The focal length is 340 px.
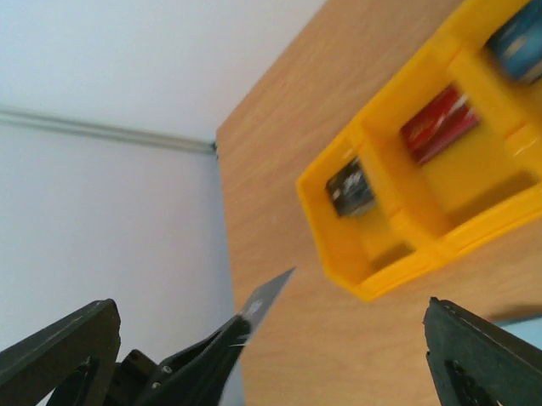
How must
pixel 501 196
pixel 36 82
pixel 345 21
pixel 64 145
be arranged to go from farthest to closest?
pixel 64 145, pixel 36 82, pixel 345 21, pixel 501 196

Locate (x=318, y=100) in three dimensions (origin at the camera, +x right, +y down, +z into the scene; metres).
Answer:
(0.079, -0.170, 0.552)

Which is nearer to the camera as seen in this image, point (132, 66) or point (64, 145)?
point (132, 66)

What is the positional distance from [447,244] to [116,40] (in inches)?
23.24

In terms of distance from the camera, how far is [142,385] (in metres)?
0.224

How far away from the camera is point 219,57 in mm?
638

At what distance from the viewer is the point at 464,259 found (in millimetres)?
348

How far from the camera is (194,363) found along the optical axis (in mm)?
195

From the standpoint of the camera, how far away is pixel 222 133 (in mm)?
850

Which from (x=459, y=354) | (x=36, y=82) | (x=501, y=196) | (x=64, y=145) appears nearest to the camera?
(x=459, y=354)

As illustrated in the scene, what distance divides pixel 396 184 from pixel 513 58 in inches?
5.87

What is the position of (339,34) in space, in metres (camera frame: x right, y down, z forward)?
(0.107, -0.264, 0.520)

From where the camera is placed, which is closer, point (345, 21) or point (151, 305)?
point (345, 21)

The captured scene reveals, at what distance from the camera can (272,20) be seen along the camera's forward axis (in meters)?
0.576

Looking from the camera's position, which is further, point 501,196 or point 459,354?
point 501,196

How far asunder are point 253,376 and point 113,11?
27.40 inches

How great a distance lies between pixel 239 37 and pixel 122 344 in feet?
2.084

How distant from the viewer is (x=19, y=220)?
2.111ft

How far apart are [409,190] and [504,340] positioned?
0.302 m

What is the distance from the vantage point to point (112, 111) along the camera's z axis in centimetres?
74.3

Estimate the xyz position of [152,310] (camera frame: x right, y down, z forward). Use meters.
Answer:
(-0.256, 0.232, 0.721)

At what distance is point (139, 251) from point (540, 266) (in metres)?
0.702

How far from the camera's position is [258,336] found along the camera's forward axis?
2.168ft
